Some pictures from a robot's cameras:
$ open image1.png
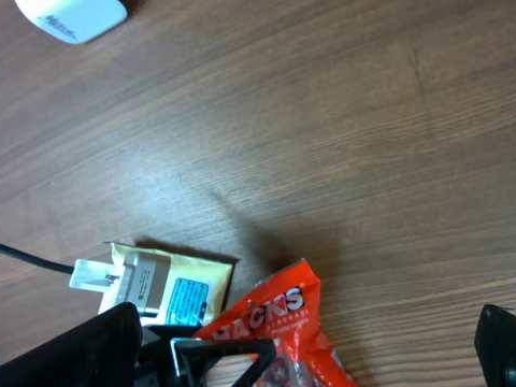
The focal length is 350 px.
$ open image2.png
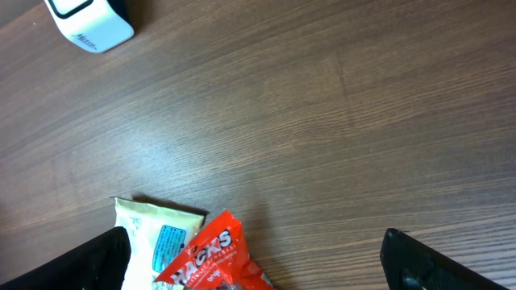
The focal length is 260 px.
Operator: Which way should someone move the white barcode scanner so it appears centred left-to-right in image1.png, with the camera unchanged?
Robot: Right.
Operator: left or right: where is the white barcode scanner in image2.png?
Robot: Left.
